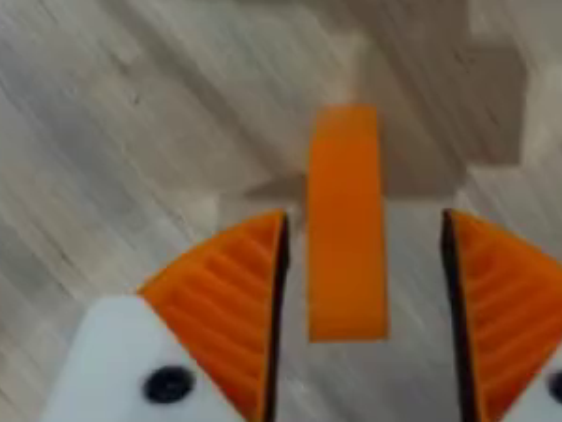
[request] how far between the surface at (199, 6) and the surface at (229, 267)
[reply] Approximately 3.8 inches
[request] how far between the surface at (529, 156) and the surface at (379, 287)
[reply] Approximately 3.4 inches
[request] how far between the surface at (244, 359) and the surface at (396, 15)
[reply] Approximately 5.0 inches
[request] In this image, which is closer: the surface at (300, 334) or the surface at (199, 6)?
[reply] The surface at (199, 6)
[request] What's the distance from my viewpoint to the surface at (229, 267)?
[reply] Approximately 6.9 inches
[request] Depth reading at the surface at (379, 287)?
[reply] Approximately 7.1 inches
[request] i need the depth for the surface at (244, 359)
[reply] Approximately 6.0 inches
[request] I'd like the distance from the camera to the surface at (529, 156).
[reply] Approximately 9.1 inches
